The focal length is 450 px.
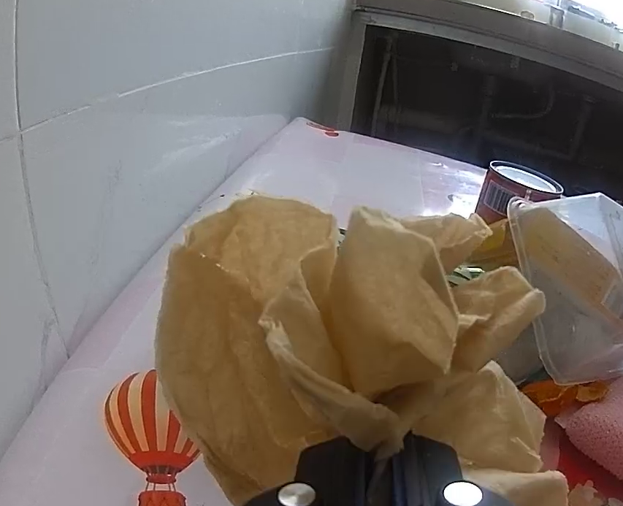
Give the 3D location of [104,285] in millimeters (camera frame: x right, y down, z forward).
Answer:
(-162, 21, 325)

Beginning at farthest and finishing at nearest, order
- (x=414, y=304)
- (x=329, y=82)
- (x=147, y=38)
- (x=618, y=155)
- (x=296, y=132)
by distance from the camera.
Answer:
(x=618, y=155)
(x=329, y=82)
(x=296, y=132)
(x=147, y=38)
(x=414, y=304)

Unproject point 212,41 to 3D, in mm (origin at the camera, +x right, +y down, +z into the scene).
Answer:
(-104, -215, 413)

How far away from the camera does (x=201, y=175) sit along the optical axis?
1.531 ft

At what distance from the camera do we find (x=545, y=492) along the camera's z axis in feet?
0.28

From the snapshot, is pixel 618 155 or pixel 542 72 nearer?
pixel 542 72

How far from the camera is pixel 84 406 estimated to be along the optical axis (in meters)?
0.20

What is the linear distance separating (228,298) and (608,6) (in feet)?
6.37

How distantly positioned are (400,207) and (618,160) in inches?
52.83

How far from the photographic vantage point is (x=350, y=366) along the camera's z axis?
93 millimetres

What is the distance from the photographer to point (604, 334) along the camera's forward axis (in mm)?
188

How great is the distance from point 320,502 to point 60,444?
6.66 inches

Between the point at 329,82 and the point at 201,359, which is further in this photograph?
the point at 329,82

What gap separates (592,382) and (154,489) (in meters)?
0.23

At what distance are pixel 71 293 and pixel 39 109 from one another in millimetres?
128

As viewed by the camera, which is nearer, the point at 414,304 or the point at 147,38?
the point at 414,304

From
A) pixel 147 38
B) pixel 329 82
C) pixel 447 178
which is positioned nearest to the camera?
pixel 147 38

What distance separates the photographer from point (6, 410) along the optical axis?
0.21 m

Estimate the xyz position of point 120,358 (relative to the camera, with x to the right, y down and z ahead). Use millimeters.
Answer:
(-109, 56, 232)

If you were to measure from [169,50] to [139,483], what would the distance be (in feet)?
1.07

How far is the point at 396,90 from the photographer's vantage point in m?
1.59

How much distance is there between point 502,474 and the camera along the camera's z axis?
0.289 feet

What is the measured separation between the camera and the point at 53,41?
0.21 metres
